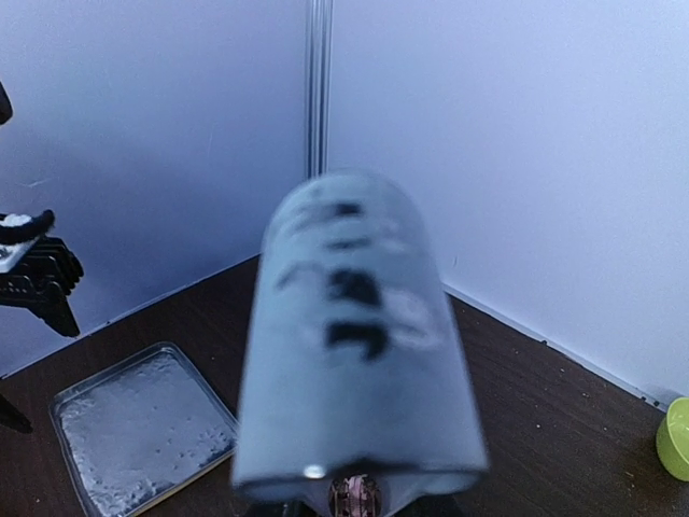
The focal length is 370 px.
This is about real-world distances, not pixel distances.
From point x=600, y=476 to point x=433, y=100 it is 53 centimeters.
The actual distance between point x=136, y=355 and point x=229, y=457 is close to 18 centimeters.
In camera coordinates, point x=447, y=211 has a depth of 54 centimeters.
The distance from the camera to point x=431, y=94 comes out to 48 centimeters.
